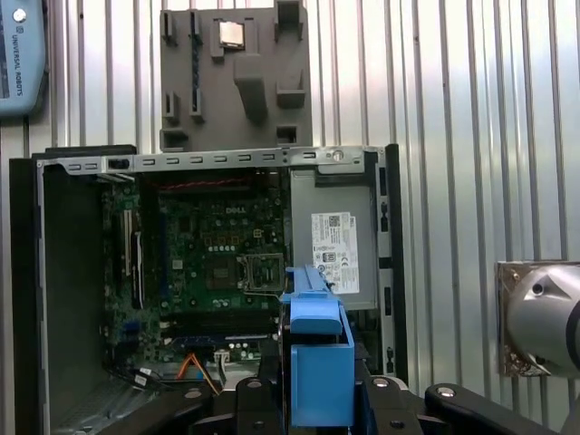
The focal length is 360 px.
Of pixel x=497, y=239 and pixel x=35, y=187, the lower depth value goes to pixel x=35, y=187.
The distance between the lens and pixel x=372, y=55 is 51cm.
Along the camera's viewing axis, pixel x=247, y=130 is 50cm out.
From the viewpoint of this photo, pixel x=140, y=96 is 51cm away.
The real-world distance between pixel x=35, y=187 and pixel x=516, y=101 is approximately 61cm.
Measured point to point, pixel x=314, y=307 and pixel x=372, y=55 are 48cm apart.
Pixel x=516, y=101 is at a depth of 51cm.
